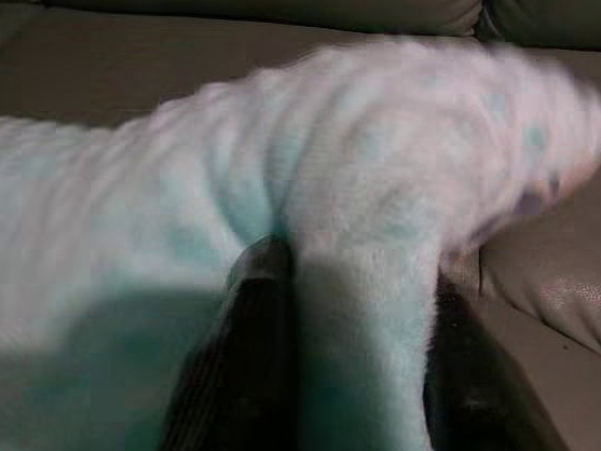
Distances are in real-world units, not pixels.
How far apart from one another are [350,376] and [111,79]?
40.7cm

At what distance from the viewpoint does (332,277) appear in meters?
0.07

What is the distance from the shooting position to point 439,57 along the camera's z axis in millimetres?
117

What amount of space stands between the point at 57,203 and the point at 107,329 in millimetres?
47

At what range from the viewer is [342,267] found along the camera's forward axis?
0.07 meters

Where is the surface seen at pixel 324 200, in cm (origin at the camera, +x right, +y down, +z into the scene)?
(0.5, -0.5, 8.3)

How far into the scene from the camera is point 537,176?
0.12 metres

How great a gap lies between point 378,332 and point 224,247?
52 mm

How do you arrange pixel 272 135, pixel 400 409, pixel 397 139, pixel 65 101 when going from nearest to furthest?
1. pixel 400 409
2. pixel 397 139
3. pixel 272 135
4. pixel 65 101

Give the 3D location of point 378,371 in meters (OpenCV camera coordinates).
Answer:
(0.011, 0.021, 0.062)

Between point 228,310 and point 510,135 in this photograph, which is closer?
point 228,310

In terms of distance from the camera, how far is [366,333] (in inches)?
2.52

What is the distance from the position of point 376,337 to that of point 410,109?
0.05 metres

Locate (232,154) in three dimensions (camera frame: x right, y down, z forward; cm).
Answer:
(-1.7, -1.8, 11.3)

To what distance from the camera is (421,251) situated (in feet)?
0.23

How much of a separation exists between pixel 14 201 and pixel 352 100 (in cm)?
10.8

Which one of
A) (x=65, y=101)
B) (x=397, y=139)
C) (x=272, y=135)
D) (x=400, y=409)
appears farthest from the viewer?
(x=65, y=101)

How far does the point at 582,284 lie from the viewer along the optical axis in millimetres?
275

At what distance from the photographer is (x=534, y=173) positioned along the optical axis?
0.12 metres

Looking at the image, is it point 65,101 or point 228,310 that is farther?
point 65,101

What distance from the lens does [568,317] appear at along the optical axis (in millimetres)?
269

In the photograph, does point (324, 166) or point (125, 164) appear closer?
point (324, 166)

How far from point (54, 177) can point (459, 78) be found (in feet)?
0.40
